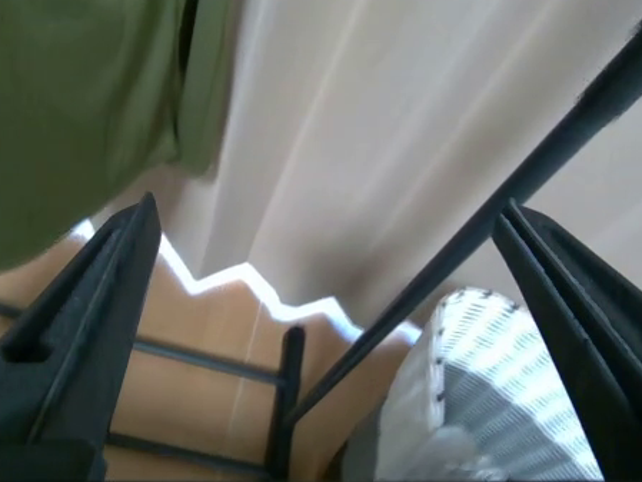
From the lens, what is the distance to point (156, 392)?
0.765 metres

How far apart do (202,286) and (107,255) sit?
788 millimetres

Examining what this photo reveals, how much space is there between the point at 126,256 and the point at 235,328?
766 millimetres

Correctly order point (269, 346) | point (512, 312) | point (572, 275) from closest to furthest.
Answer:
point (572, 275), point (512, 312), point (269, 346)

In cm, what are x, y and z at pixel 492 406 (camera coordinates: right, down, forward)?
(24.6, 23.9, 68.2)

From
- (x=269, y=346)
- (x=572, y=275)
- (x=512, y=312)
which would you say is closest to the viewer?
(x=572, y=275)

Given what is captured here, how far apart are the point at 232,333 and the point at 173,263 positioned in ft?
0.583

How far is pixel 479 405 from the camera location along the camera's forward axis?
2.260ft

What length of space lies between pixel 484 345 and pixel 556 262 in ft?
1.841

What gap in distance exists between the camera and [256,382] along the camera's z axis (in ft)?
2.739

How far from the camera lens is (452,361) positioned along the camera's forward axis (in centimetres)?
68.1

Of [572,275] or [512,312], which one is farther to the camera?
[512,312]

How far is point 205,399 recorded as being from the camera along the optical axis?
78.8cm

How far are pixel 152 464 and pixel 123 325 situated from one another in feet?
2.332

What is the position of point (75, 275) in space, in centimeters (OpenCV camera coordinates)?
(-6.4, 0.9, 11.6)

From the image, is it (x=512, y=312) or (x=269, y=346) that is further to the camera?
(x=269, y=346)

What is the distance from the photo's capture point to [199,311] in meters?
0.858

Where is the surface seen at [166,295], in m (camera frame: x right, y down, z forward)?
(-0.289, 0.101, 0.848)

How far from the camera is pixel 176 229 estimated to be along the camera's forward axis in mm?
863

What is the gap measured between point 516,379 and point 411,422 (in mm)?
223

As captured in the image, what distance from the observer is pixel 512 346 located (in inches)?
24.64

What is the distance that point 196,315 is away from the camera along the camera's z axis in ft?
2.793

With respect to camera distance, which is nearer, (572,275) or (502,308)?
(572,275)
